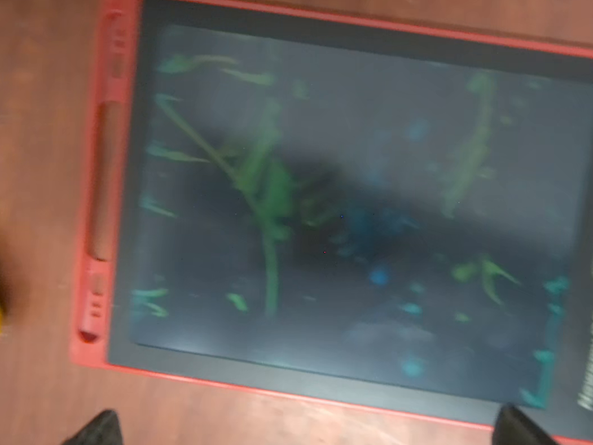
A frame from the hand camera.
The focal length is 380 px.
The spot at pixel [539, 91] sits 0.14 metres from the camera.
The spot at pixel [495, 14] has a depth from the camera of 0.14 metres.
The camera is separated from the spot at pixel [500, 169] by 0.14 metres.
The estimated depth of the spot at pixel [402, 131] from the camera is 0.15 metres.
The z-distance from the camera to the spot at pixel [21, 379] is 0.17 metres.
